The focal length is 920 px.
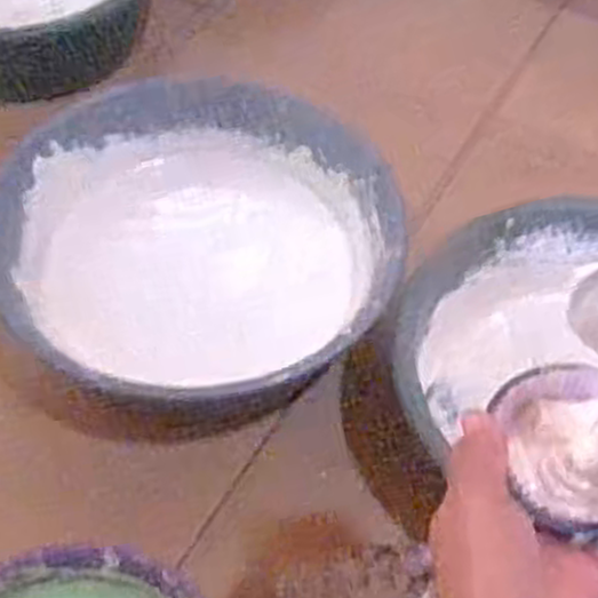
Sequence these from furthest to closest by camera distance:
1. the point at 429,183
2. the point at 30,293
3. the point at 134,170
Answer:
the point at 429,183 → the point at 134,170 → the point at 30,293

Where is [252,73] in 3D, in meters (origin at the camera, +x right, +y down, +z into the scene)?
(-0.059, -0.281, 1.151)

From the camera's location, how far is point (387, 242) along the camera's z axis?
2.702 ft

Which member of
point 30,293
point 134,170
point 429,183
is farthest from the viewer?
point 429,183

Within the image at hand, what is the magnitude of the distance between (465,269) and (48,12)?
2.117ft

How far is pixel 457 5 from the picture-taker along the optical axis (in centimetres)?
123.7

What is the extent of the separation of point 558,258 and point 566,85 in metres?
0.429

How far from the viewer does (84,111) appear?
0.900 meters

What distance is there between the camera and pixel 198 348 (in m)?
0.844

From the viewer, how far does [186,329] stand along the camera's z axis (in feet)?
2.813

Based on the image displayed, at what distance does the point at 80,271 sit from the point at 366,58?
0.519 m

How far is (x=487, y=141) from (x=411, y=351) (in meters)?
0.483

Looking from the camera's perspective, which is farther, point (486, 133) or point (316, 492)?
point (486, 133)

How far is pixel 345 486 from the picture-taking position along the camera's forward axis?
0.834 metres

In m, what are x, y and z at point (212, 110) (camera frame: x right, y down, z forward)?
(-0.091, -0.196, 0.955)

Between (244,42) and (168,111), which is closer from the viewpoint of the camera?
(168,111)

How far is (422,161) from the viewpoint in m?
1.132

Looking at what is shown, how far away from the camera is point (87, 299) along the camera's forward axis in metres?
0.856

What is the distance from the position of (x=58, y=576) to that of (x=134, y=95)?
48.5 cm

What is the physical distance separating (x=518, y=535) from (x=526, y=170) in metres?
0.853

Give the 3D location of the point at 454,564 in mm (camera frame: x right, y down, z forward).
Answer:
(60, 102, 354)

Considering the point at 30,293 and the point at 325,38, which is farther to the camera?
the point at 325,38

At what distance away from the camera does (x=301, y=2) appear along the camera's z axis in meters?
1.193
